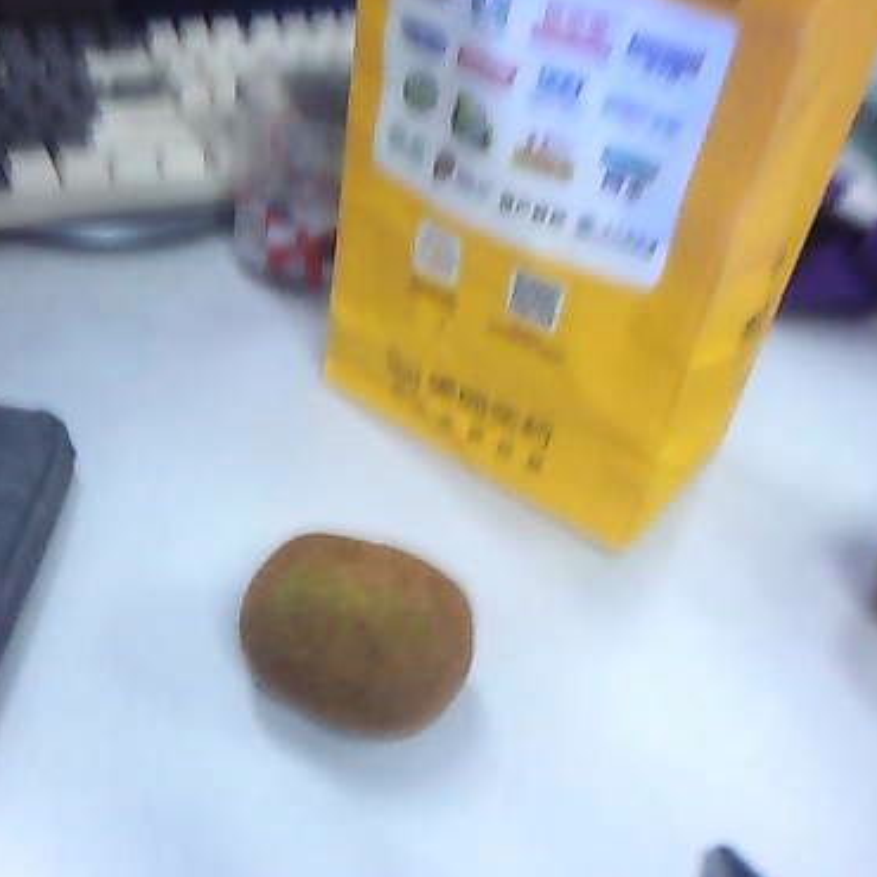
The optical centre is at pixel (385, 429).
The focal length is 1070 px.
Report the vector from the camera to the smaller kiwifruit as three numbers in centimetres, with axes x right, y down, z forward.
(-0.7, 5.6, 29.9)
